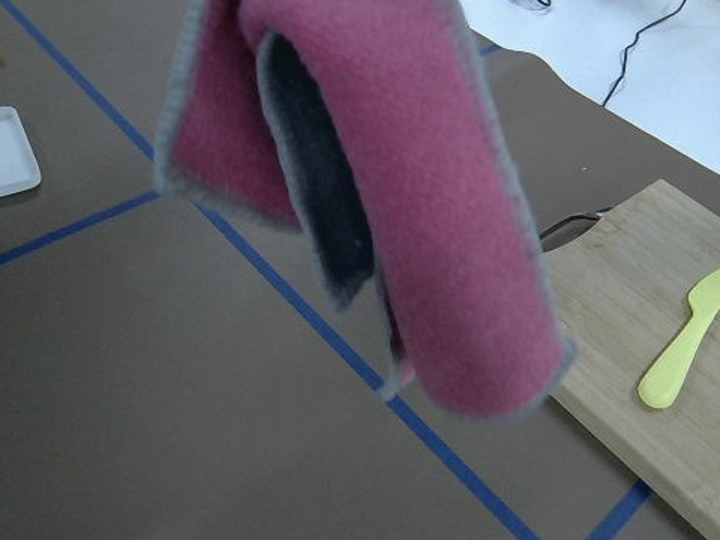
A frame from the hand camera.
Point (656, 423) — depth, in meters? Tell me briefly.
About 0.432 metres from the camera.

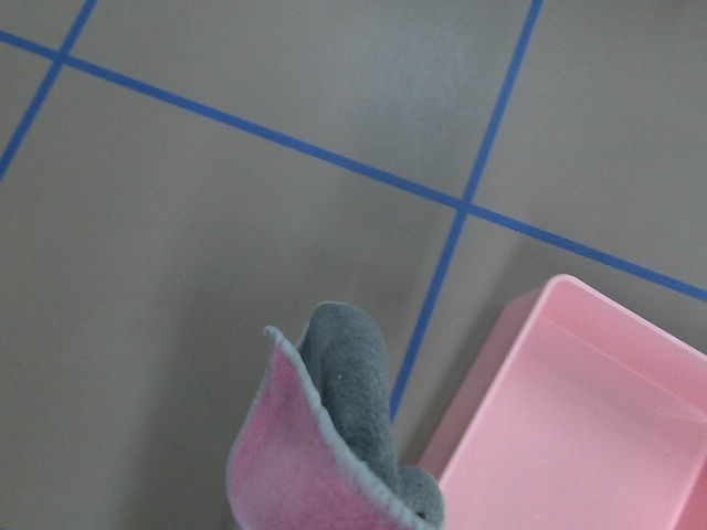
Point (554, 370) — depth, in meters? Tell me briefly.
About 0.458 metres from the camera.

